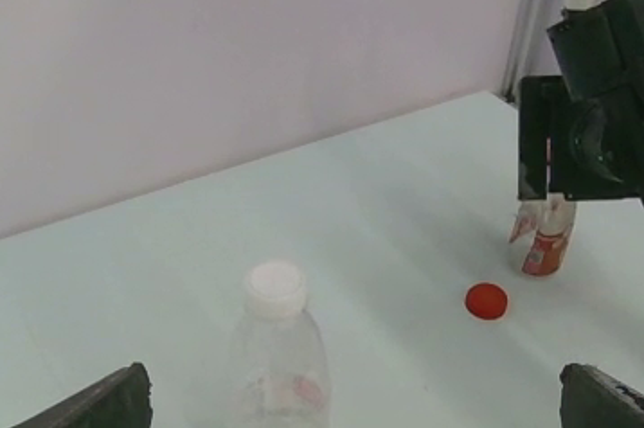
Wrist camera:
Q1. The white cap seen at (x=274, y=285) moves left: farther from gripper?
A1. Yes

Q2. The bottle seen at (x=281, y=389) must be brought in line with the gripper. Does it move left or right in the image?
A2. right

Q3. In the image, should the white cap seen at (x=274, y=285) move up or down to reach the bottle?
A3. down

